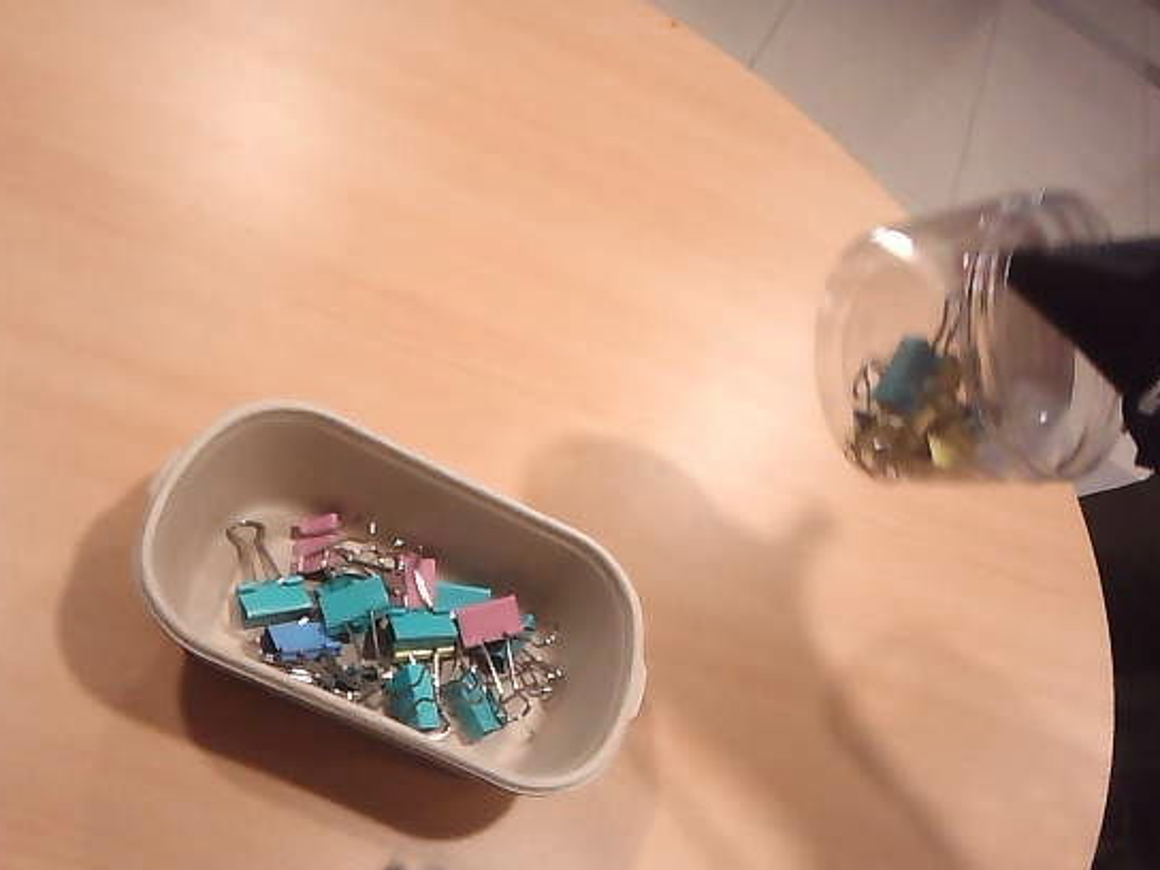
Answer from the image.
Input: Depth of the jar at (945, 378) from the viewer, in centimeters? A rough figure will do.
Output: Around 34cm.
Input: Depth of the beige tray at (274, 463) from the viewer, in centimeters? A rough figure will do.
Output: Around 39cm.
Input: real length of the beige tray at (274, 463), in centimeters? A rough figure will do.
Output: Around 19cm.
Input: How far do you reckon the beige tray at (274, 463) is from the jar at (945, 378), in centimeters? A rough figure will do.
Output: Around 25cm.
